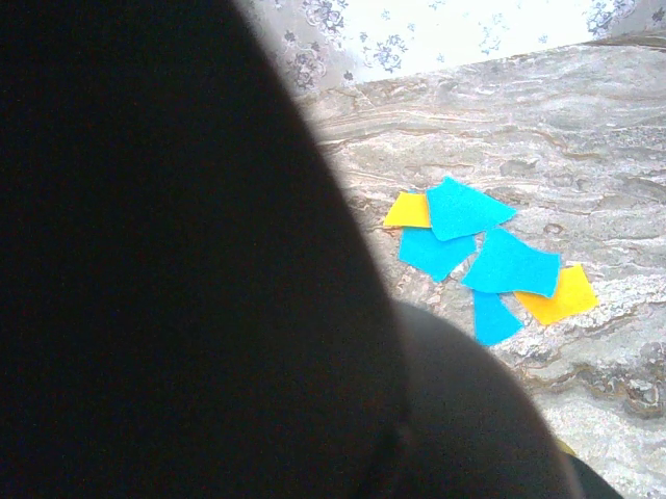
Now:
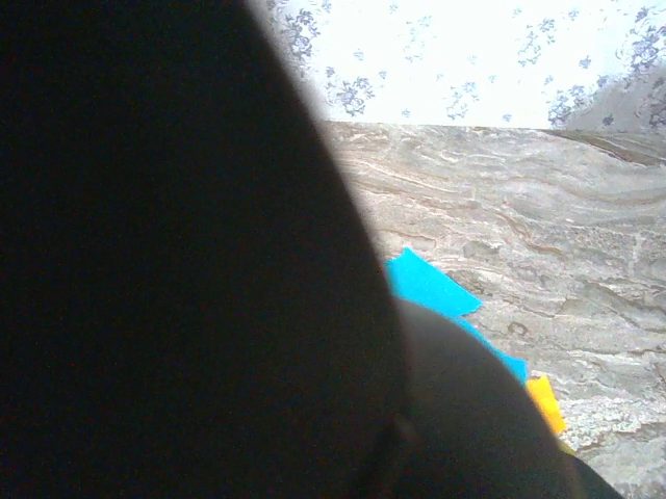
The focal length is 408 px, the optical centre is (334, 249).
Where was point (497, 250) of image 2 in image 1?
[534, 164]
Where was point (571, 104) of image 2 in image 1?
[611, 8]
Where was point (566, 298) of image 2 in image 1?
[604, 196]
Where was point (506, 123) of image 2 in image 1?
[543, 45]
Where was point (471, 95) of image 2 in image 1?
[501, 25]
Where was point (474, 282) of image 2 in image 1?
[510, 195]
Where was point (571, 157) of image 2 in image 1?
[616, 63]
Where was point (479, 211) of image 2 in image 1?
[515, 133]
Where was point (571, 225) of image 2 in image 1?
[612, 128]
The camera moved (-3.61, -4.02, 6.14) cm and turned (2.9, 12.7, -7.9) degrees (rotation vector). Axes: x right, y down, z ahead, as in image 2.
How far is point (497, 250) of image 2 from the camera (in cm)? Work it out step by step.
Match in image 1: (534, 164)
Lens distortion: small
With the camera's turn undone = (534, 164) rotated by (-2.9, -12.7, 7.9) degrees = (438, 211)
Shift in x = 438 - 497 = -59 px
Pixels from centre = 438 - 334 = 104 px
Depth = (focal length · move right - pixels from centre · move ahead) / shift = (408 · (-3.61) - 104 · 6.14) / (-59) = (-1472.88 - 638.56) / (-59) = -2111.44 / (-59) = 35.8 cm
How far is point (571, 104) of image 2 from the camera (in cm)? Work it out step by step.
Match in image 1: (611, 8)
Lens distortion: small
With the camera's turn undone = (611, 8) rotated by (-2.9, -12.7, 7.9) degrees = (514, 89)
Shift in x = 514 - 571 = -57 px
Pixels from centre = 514 - 334 = 180 px
Depth = (focal length · move right - pixels from centre · move ahead) / shift = (408 · (-3.61) - 180 · 6.14) / (-57) = (-1472.88 - 1105.2) / (-57) = -2578.08 / (-57) = 45.2 cm
